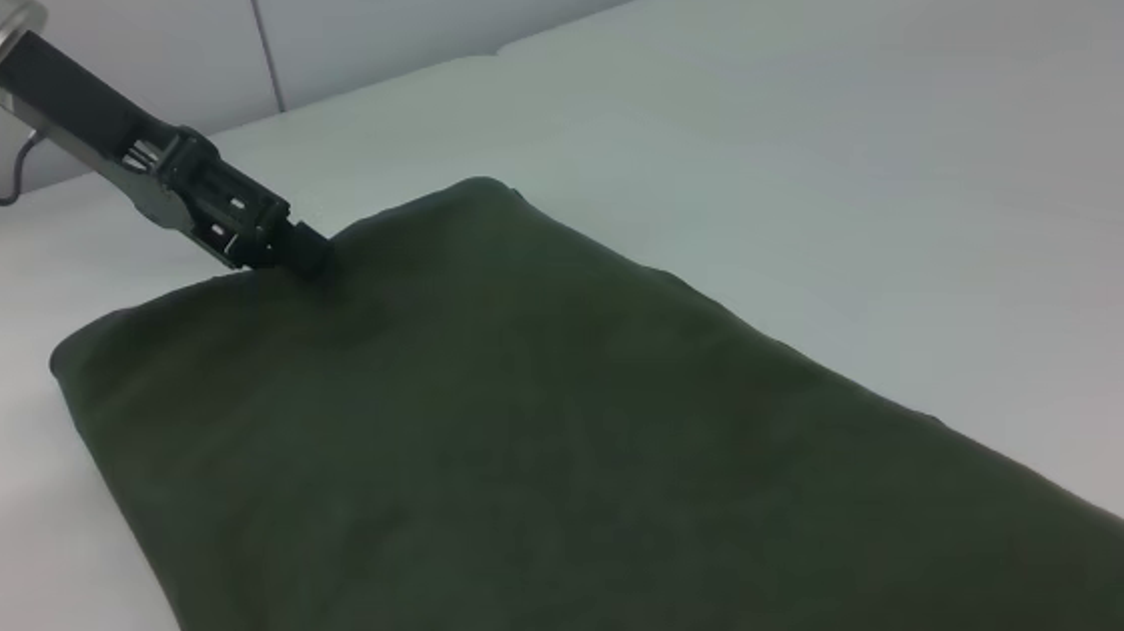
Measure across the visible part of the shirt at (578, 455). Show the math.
Physical size ≈ 32.5 cm
Edges: (93, 455), (1000, 455)
Size in pixels = 1000 − 93 = 907 px
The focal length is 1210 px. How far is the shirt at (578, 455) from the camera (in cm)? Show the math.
Distance = focal length × physical size ÷ size in pixels = 1210 × 32.5 ÷ 907 = 43.4 cm
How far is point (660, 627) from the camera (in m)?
0.330
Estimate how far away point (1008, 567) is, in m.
0.329
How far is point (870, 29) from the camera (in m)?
0.797
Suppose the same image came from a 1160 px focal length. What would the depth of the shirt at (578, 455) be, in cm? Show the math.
Distance = focal length × physical size ÷ size in pixels = 1160 × 32.5 ÷ 907 = 41.6 cm
